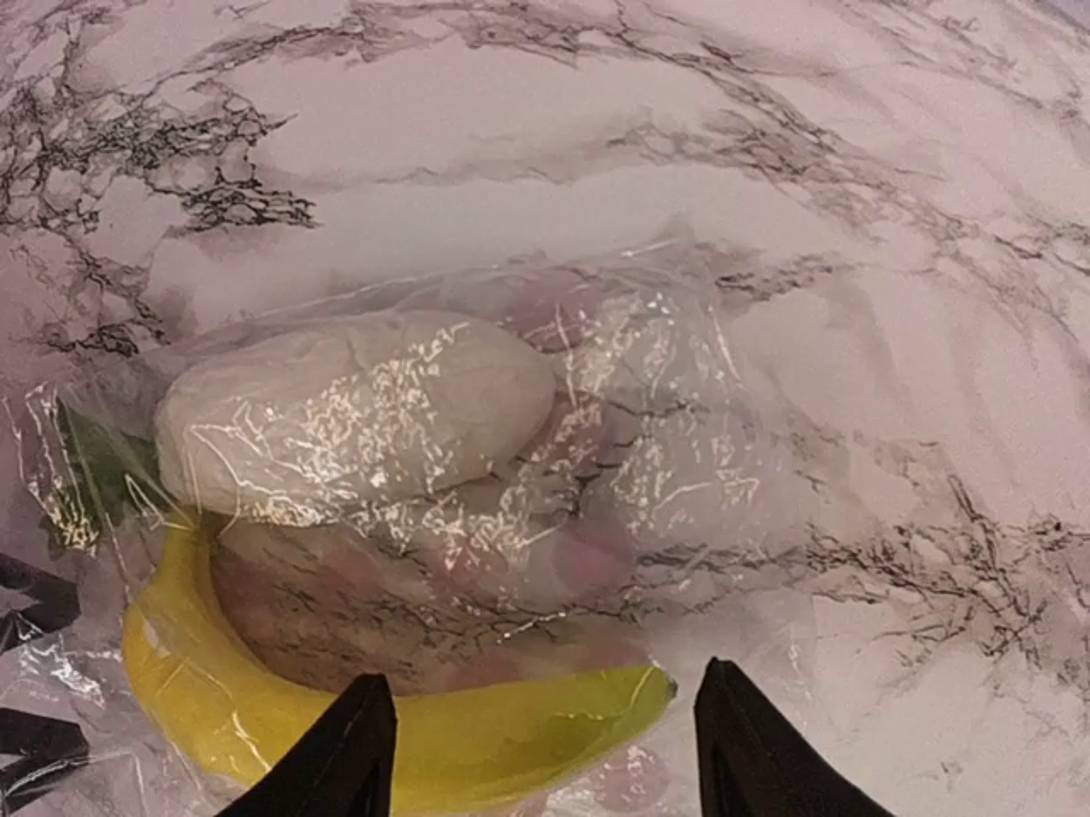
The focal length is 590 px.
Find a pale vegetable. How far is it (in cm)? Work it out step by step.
Pixel: (300, 426)
Edges: (330, 322), (378, 500)
Size in pixels = sqrt((378 - 330)**2 + (500 - 322)**2) = 184 px
Real size ~ 5.3 cm
Distance = focal length * real size / size in pixels = 590 * 5.3 / 184 = 17.0 cm
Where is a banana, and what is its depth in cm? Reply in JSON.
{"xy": [479, 749], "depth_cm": 11.9}
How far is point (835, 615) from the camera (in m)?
0.171
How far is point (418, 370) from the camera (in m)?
0.162
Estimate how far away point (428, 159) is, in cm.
20.6
